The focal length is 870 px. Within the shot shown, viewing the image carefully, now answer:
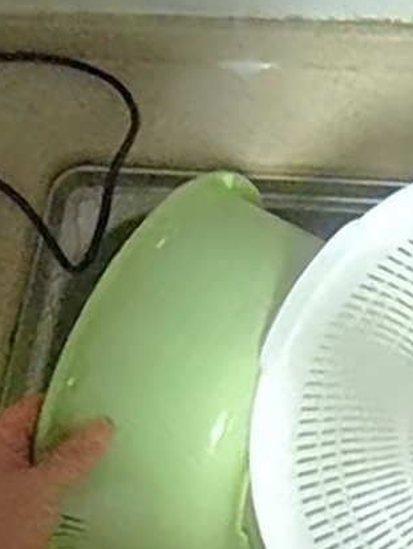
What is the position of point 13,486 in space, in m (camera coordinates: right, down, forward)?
(-0.098, 0.109, 0.460)

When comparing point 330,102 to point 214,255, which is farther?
point 330,102

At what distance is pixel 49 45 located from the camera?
2.413ft

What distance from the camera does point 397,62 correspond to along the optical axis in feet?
2.193

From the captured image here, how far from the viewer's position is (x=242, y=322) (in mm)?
526

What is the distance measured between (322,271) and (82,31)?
366 millimetres

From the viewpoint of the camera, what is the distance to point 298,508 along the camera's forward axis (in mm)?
476

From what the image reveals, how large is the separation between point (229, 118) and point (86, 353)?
0.946ft

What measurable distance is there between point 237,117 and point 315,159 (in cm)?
7.3

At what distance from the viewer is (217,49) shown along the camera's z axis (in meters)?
0.709

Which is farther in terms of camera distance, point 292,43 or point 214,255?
point 292,43

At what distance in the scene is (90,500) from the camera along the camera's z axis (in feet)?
1.750

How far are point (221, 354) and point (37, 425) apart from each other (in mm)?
112

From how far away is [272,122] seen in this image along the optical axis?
0.694 meters

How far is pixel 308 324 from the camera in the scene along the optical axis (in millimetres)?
473

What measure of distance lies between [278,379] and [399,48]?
0.320 metres

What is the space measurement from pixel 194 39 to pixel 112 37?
67 mm

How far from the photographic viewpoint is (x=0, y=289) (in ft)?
2.232

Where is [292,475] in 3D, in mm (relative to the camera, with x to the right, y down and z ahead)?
(48, 112, 483)

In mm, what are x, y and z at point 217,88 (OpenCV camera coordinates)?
(9, -152, 710)
